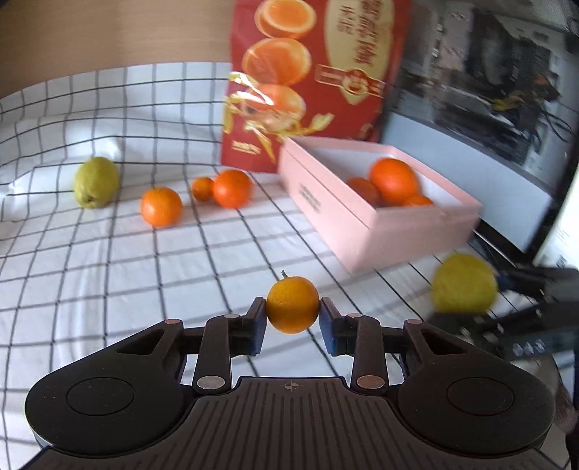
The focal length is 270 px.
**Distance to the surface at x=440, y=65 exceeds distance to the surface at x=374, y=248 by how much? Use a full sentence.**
Compared with the surface at x=374, y=248, the surface at x=440, y=65 is farther from the lens by 85 mm.

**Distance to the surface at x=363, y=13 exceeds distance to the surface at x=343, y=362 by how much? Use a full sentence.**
Compared with the surface at x=343, y=362, the surface at x=363, y=13 is farther from the lens by 113 mm.

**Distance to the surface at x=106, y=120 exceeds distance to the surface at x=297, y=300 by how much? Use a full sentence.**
Compared with the surface at x=297, y=300, the surface at x=106, y=120 is farther from the lens by 154 mm.

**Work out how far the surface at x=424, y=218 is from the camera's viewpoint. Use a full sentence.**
From the viewpoint of this photo, the surface at x=424, y=218 is 236 mm away.

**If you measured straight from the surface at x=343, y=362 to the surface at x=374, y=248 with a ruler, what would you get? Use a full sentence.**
The estimated distance from the surface at x=374, y=248 to the surface at x=343, y=362 is 105 mm.

